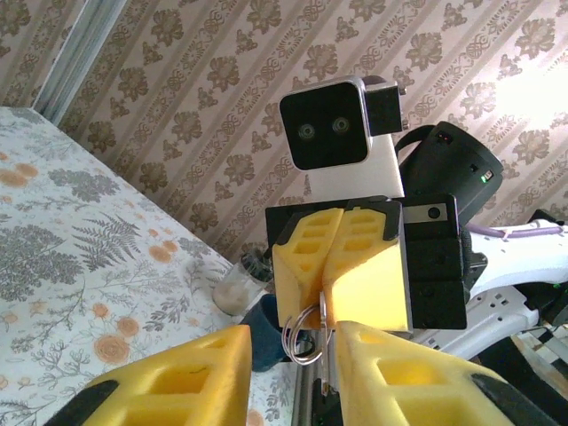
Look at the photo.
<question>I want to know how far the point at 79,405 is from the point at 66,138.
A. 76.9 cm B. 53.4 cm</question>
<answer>A</answer>
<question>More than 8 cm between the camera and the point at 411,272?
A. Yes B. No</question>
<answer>A</answer>
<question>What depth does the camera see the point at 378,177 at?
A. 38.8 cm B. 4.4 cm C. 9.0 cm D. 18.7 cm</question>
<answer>D</answer>
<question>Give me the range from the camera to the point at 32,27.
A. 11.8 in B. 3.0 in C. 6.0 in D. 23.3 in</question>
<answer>D</answer>
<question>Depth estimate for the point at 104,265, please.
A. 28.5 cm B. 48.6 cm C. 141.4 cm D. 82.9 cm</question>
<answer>B</answer>
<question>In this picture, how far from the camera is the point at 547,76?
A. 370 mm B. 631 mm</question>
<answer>B</answer>
